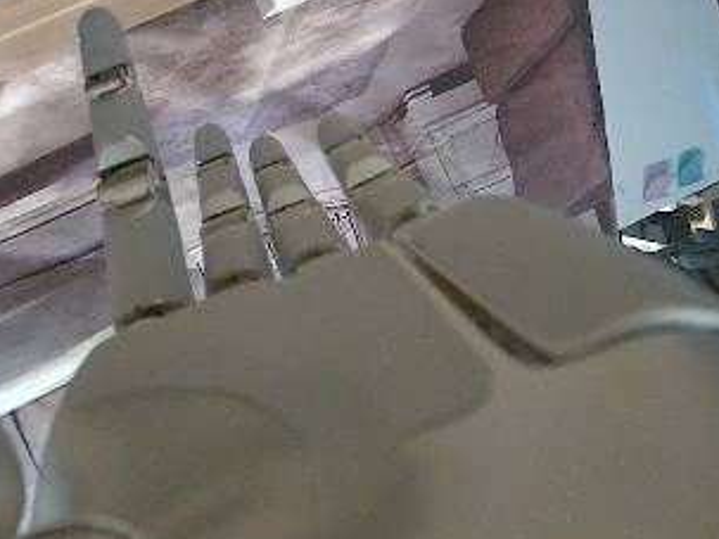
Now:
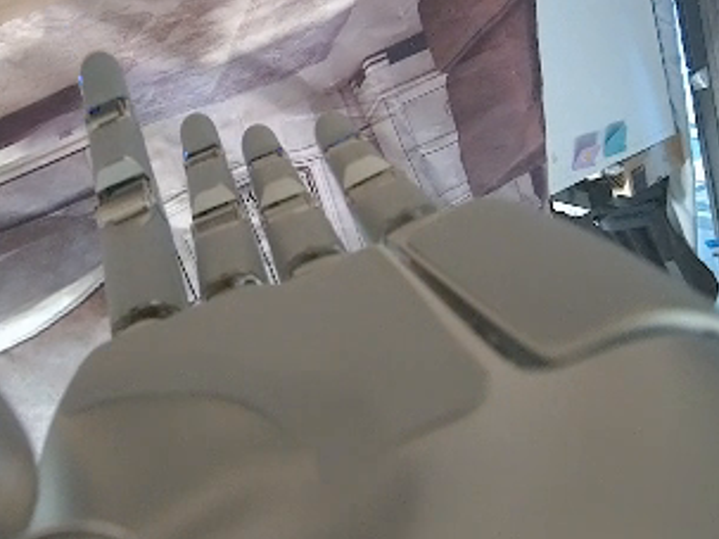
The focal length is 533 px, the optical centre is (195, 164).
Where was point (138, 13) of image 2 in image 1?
[170, 52]
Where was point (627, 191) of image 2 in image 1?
[708, 224]
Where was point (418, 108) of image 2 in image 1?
[467, 141]
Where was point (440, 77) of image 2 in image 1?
[489, 108]
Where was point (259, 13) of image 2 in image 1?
[293, 48]
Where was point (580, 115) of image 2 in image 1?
[648, 143]
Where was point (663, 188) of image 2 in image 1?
out of view
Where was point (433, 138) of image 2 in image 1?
[484, 173]
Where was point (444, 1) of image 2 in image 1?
[491, 28]
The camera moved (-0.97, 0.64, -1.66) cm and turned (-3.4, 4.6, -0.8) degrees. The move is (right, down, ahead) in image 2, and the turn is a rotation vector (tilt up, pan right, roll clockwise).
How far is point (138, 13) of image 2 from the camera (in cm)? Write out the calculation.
Same point in image 1: (170, 52)
Lens distortion: small, but non-square pixels can throw off triangulation
Depth ≈ 61.1 cm
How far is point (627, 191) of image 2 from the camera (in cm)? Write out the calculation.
Same point in image 1: (708, 224)
Lens distortion: small
Without the rotation = (708, 224) rotated by (3.4, -4.6, 0.8) degrees = (629, 195)
Shift in y = 195 - 191 = 4 px, too small to triangulate
Depth ≈ 182.8 cm
